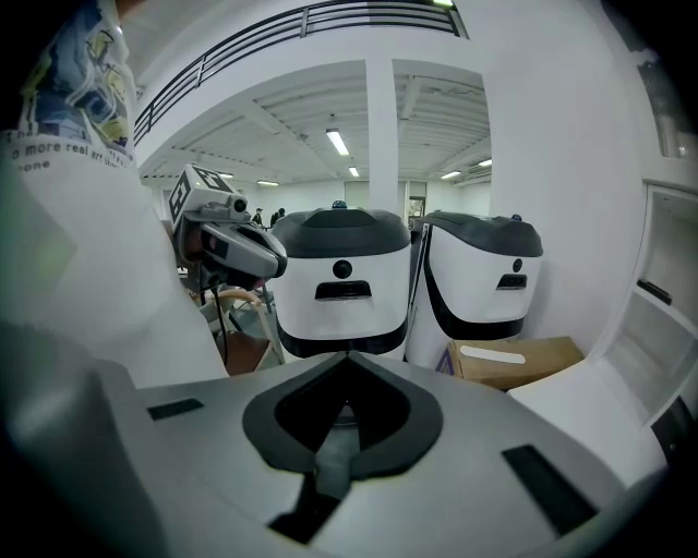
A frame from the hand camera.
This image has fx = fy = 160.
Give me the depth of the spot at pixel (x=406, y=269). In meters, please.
About 0.514 m.
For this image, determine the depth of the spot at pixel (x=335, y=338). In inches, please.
About 20.9 in.
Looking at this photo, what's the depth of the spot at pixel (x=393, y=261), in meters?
About 0.467 m.
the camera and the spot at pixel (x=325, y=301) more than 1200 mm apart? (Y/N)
N.
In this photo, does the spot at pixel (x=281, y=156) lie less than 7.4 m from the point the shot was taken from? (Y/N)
Y.
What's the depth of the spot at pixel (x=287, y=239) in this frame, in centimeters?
About 43.7 cm.
